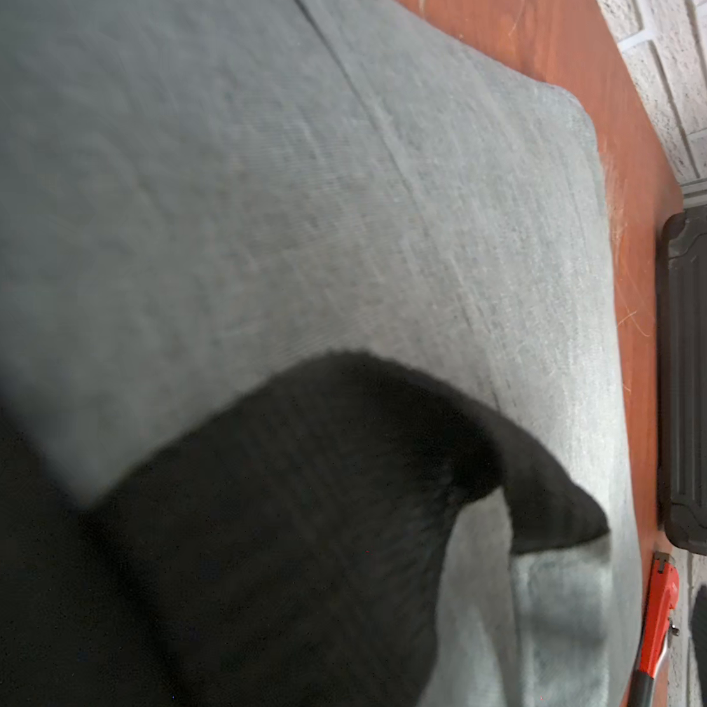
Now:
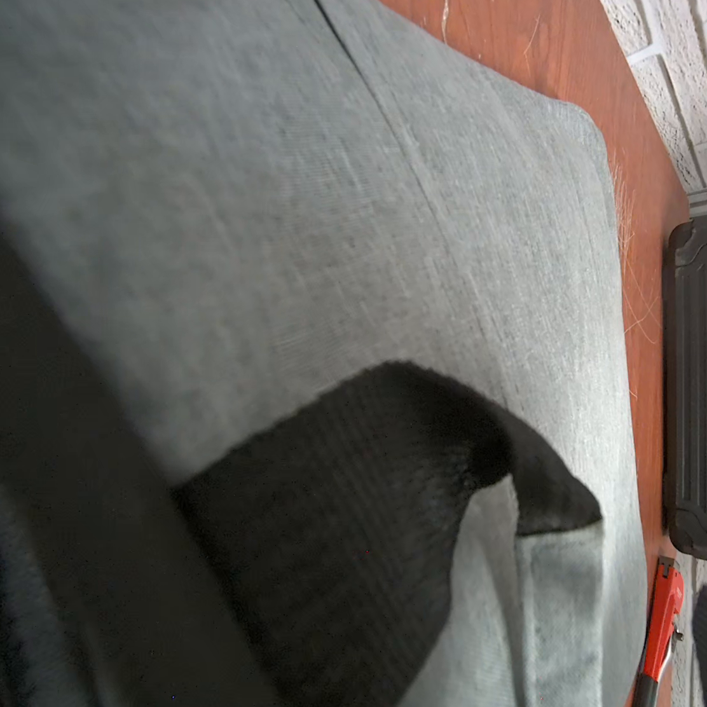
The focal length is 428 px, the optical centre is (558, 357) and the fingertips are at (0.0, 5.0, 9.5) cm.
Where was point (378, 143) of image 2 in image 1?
[344, 114]
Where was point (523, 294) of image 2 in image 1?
[512, 283]
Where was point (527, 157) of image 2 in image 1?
[513, 139]
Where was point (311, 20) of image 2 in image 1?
out of view
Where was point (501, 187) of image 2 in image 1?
[486, 169]
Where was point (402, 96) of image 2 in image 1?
[372, 67]
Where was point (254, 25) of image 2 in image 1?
out of view
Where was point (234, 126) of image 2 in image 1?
[166, 87]
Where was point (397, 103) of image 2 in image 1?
[366, 74]
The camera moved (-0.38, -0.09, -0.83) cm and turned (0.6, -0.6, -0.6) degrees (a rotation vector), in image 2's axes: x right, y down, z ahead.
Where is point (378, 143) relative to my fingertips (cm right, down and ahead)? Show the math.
In image 1: (344, 114)
Lens distortion: small
With the camera's turn undone = (344, 114) rotated by (-0.6, 0.6, 0.6) degrees = (353, 119)
Parallax in x = 353 - 378 = -25 px
Pixels from centre = 353 - 558 = -205 px
Depth = (focal length * move right - pixels from centre * move ahead) / parallax = (428 * (-0.38) - (-205) * (-0.83)) / (-25) = (-162.64 - 170.15) / (-25) = -332.79 / (-25) = 13.3 cm
Right of the camera: about -5.6 cm
Down from the camera: about -6.3 cm
Offset = (right, down, depth) - fingertips = (-5.6, -6.3, 13.3) - (0.0, 5.0, 9.5) = (-5.6, -11.3, 3.8) cm
Between the fingers? no
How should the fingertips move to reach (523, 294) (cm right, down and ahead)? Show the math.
In image 1: (512, 283)
Lens distortion: small
With the camera's turn undone = (512, 283) rotated by (-0.6, 0.6, 0.6) degrees = (517, 287)
Parallax in y = 287 - 294 = -7 px, too small to triangulate
Depth by eye: about 18.5 cm
Right of the camera = (x - centre x) * depth / focal length = (523 - 558) * 18.5 / 428 = -1.5 cm
Down from the camera = (y - centre y) * depth / focal length = (294 - 357) * 18.5 / 428 = -2.7 cm
Offset = (right, down, depth) - fingertips = (-1.5, -2.7, 18.5) - (0.0, 5.0, 9.5) = (-1.5, -7.7, 9.0) cm
Between the fingers? no
